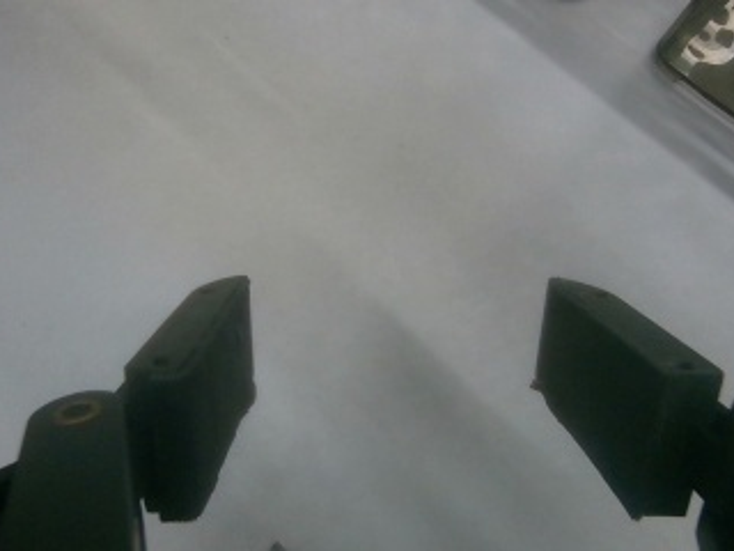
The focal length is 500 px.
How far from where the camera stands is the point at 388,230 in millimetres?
156

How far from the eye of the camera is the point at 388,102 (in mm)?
169

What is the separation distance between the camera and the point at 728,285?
15.8cm

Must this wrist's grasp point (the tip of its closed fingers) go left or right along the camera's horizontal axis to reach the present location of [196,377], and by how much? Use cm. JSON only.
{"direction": "left", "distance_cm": 2.8}

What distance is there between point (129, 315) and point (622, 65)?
186 mm

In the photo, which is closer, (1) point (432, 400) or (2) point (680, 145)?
(1) point (432, 400)

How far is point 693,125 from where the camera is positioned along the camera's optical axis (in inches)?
6.83

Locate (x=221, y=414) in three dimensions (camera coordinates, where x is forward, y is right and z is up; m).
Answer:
(0.078, -0.023, -0.022)

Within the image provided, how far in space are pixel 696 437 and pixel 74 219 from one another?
0.533 feet

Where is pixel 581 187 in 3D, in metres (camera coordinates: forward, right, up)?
(0.165, 0.070, 0.029)

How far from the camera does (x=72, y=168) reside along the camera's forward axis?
6.10 inches

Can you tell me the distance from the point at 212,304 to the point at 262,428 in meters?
0.065

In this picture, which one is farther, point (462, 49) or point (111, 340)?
point (462, 49)

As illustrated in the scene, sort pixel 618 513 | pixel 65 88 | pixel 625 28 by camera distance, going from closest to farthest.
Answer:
pixel 618 513, pixel 65 88, pixel 625 28

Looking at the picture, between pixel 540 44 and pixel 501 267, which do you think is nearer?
pixel 501 267

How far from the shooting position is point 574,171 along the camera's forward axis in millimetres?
166

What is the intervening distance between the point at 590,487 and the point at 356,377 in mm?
71

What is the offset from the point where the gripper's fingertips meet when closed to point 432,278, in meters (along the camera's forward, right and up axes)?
(0.040, 0.015, 0.005)

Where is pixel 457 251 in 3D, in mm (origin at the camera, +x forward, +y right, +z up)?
(156, 28, 7)

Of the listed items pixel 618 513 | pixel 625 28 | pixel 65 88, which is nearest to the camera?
pixel 618 513

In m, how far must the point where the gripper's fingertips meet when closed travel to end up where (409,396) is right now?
0.041

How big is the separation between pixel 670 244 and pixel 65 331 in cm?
18.6

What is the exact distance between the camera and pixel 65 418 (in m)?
0.062

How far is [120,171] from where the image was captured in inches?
6.13

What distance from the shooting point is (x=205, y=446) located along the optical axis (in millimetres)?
70

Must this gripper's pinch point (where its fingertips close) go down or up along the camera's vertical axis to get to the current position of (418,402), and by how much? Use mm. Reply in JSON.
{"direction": "down", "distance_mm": 30}

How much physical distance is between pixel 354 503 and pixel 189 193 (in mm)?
104
